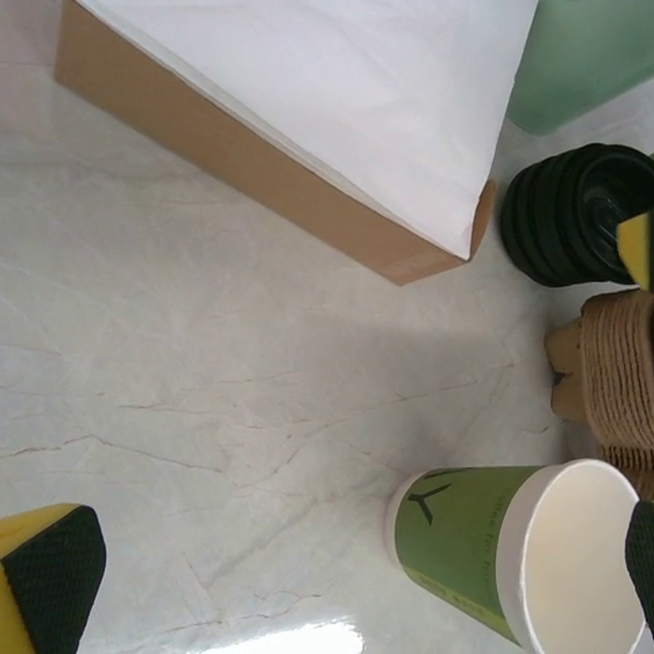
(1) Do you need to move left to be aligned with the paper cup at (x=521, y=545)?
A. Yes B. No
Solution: B
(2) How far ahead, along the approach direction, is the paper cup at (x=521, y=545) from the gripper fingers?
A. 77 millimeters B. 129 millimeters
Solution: A
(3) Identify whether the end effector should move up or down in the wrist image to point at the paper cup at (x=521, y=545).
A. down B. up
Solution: A
